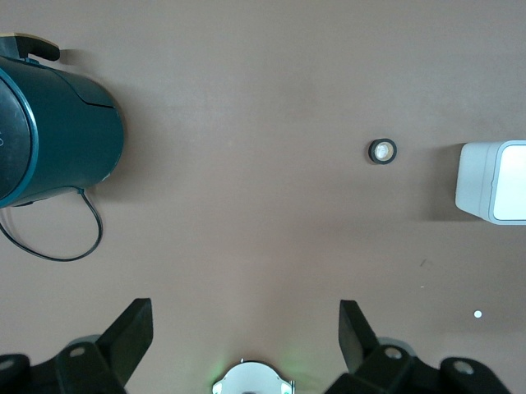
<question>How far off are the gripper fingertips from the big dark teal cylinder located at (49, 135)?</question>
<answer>My estimate: 42.1 cm.</answer>
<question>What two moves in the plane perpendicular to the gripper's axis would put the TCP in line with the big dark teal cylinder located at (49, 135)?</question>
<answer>Shift 28.7 cm left and 12.7 cm up.</answer>
